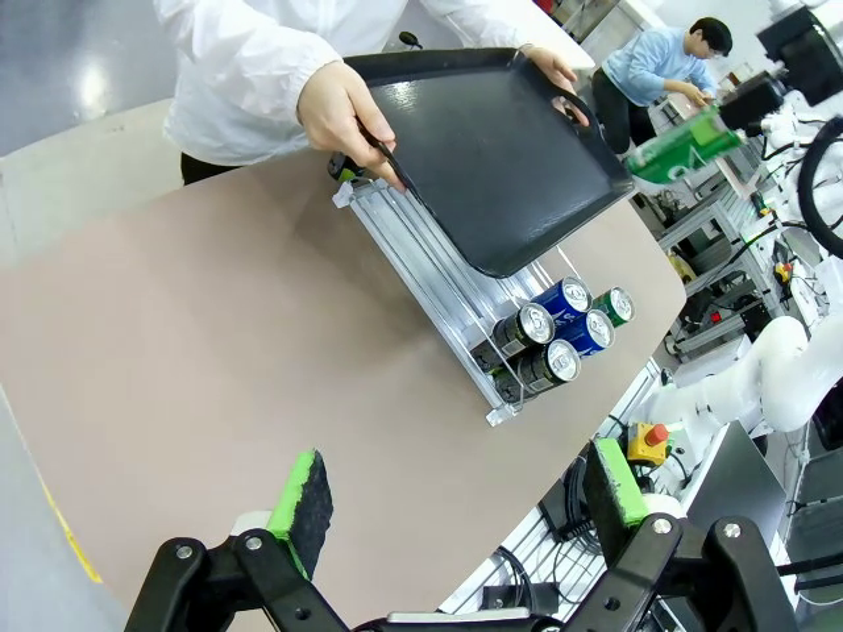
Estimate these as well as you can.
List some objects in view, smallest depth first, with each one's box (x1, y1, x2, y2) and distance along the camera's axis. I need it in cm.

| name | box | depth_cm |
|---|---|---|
| black can | [494, 340, 581, 404] | 54.0 |
| black can | [470, 303, 555, 373] | 54.3 |
| blue can | [556, 309, 615, 357] | 56.5 |
| blue can | [532, 276, 591, 327] | 56.8 |
| green can | [593, 287, 635, 328] | 61.2 |
| metal wire rack | [349, 180, 553, 427] | 66.8 |

